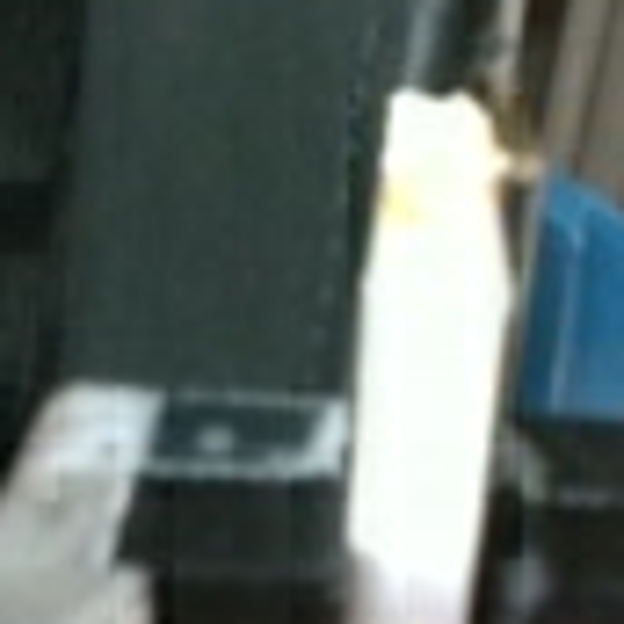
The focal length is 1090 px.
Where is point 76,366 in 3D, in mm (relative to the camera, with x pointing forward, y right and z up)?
(251, -53, -12)

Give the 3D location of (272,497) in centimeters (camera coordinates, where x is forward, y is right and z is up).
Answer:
(6.1, -0.2, -1.0)

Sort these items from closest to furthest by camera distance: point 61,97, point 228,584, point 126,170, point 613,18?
point 228,584 → point 126,170 → point 613,18 → point 61,97

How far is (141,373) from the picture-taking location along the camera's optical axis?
0.797 ft

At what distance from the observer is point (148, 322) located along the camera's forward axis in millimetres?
238

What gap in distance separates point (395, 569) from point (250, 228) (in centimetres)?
16.1

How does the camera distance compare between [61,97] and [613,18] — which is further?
[61,97]

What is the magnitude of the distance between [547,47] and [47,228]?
0.19 m

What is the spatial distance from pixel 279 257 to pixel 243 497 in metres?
0.15

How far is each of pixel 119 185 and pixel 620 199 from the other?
156 mm

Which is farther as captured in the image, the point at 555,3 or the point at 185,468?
the point at 555,3

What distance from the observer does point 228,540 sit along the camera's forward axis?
0.06 m

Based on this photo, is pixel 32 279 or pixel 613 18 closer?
pixel 613 18

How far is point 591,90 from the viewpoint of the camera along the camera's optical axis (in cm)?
32.4

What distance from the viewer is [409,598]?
6.0 cm

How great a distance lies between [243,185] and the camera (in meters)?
0.21

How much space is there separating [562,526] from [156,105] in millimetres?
183

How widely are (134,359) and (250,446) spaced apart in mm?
181

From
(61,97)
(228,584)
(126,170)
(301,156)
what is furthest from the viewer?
(61,97)

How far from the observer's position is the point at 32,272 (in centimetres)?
40.8

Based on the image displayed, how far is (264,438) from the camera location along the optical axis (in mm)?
66

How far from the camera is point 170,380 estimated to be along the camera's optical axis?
9.34 inches

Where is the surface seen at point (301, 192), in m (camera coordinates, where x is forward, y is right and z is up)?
(0.201, -0.002, 0.022)
